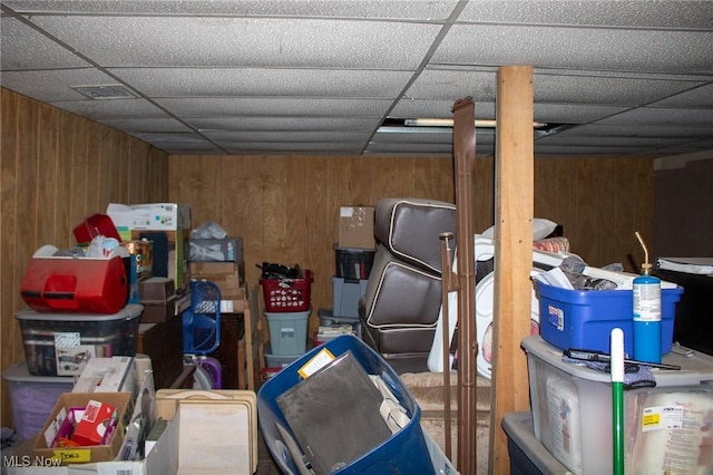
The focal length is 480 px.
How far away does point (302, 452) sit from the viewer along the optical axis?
1739 mm

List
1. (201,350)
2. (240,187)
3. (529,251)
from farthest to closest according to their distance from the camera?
(240,187), (201,350), (529,251)

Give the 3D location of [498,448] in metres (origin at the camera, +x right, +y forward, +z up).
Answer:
(0.62, 2.09, -0.92)

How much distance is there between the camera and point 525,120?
2029 mm

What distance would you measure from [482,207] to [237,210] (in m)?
2.55

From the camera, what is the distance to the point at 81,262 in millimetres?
2277

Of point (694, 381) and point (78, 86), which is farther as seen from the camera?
point (78, 86)

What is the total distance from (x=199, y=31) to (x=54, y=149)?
1.59 m

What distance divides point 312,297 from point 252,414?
8.40ft

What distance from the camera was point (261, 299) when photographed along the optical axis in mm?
4965

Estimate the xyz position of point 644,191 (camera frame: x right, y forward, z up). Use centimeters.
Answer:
(313, 521, 50)

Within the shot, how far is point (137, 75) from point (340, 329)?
103 inches

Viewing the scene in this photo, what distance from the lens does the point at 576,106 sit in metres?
2.82

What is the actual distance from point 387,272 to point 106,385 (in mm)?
1468

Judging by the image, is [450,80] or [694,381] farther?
[450,80]

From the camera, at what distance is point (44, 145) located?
2670 mm

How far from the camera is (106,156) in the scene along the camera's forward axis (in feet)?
11.3

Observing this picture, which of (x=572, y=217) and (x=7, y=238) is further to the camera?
(x=572, y=217)

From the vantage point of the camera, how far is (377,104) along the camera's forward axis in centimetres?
279

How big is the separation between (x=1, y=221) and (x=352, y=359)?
183cm

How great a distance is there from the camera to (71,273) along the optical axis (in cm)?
225

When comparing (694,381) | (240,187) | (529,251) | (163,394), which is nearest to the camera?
(694,381)

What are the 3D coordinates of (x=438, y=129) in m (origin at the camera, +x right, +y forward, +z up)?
(0.62, 3.60, 0.81)
